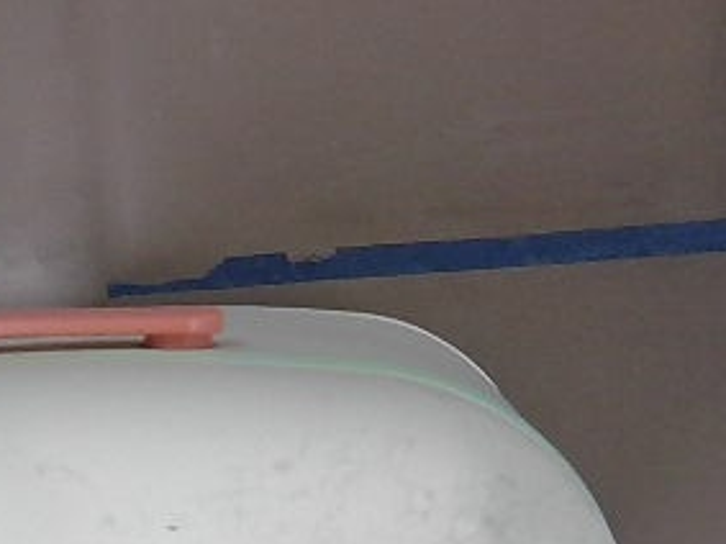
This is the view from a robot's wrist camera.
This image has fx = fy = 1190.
Checking the spot at column 522, row 224 against the spot at column 39, row 437, the farther from the camera turns out to be the spot at column 522, row 224.
The spot at column 398, row 178 appears at a camera distance of 15.0 in.
The spot at column 529, row 93 is at a depth of 14.9 in.
The distance from the camera to the spot at column 601, row 496 is 15.3 in.
distance from the spot at column 522, row 224 to the spot at column 629, row 170 is roughly 1.4 in
